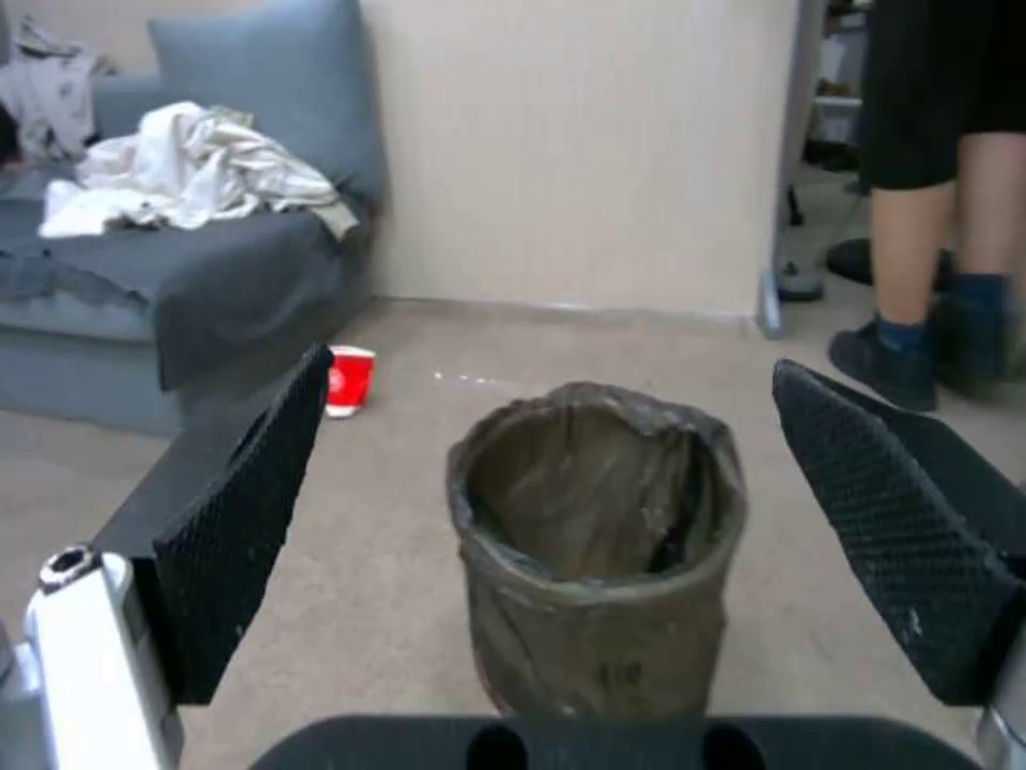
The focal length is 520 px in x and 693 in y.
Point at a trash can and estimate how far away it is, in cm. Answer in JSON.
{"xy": [600, 501], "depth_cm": 56.5}
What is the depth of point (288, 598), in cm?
71.7
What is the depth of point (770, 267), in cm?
140.3
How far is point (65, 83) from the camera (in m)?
1.569
